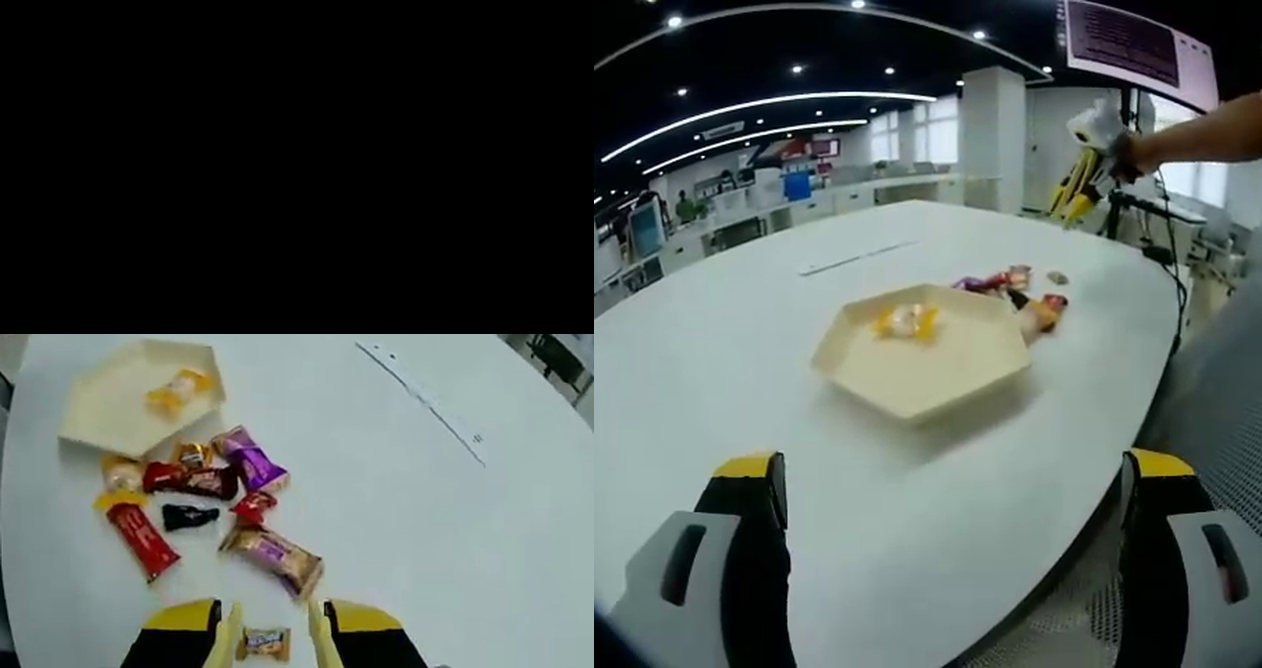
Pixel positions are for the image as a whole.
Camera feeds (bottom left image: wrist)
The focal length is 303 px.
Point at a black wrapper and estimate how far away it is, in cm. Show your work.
Location: (192, 518)
Opposite edges: (163, 518), (218, 518)
Apparent size = 218 - 163 = 55 px
True size ≈ 5.0 cm
Distance = focal length × true size / apparent size = 303 × 5.0 / 55 = 27.5 cm
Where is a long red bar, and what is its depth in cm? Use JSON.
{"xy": [140, 540], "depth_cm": 23.3}
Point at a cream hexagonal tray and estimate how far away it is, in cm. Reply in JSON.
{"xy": [102, 406], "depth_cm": 33.5}
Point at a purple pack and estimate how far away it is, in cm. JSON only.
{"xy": [252, 464], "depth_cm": 28.7}
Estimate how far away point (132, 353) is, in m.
0.378
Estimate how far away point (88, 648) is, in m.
0.181
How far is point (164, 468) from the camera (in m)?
0.280
